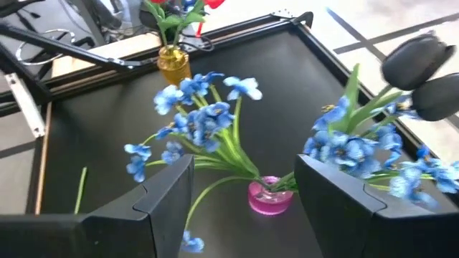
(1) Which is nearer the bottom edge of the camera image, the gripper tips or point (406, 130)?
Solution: the gripper tips
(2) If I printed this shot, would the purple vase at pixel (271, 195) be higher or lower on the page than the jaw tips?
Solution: lower
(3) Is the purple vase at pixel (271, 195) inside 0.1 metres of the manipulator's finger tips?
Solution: no
